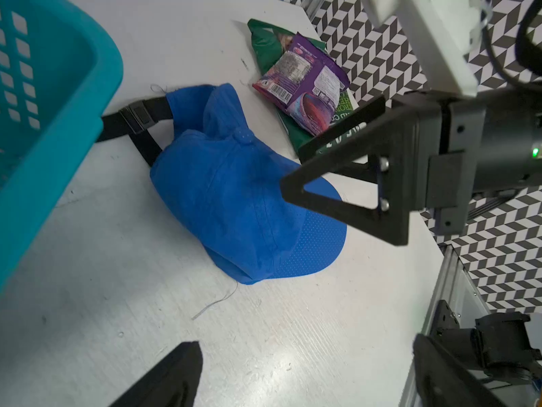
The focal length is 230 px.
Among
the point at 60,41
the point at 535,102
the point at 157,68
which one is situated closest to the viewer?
the point at 535,102

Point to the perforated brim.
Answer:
(312, 247)

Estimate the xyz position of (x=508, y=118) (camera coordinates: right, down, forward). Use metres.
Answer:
(0.126, -0.042, 0.115)

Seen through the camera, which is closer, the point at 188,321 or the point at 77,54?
the point at 77,54

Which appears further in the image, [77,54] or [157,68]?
[157,68]

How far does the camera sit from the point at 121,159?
0.237 meters

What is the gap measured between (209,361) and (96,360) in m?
0.087

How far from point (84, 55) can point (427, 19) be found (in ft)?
0.647

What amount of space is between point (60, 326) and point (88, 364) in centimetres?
3.4

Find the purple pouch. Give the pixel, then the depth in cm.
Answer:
(301, 91), 38.2 cm

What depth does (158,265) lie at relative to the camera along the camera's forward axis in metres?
0.219

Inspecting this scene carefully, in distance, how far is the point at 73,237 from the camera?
0.640ft

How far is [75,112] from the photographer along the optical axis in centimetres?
12.7

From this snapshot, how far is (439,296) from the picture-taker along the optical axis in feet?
1.564

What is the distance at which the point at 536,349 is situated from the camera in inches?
11.64

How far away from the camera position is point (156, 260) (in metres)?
0.219

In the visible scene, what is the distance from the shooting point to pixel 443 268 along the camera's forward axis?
1.810 feet

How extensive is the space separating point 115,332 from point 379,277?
1.262 feet

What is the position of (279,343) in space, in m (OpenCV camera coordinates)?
(0.011, 0.149, 0.251)
